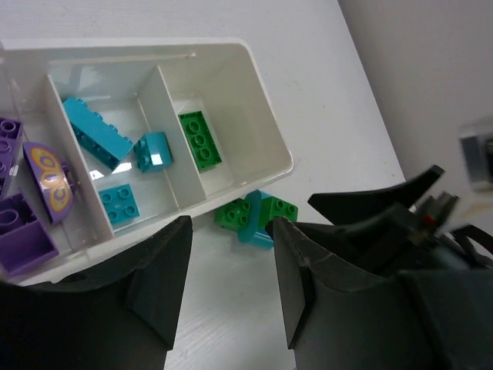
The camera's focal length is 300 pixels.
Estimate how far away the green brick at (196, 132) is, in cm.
33.1
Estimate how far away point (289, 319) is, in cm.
10.8
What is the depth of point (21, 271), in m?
0.197
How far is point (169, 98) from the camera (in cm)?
26.3
